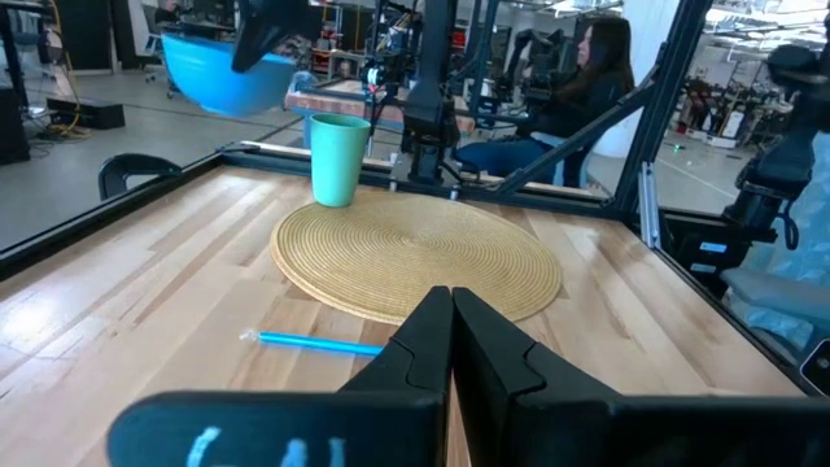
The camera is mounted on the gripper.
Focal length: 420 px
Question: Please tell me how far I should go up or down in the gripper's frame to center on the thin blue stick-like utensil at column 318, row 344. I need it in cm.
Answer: The gripper should go 15.0 centimeters down.

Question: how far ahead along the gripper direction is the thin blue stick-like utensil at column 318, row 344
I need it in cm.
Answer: The thin blue stick-like utensil at column 318, row 344: 20.5 centimeters.

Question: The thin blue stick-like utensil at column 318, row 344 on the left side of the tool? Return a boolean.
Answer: True

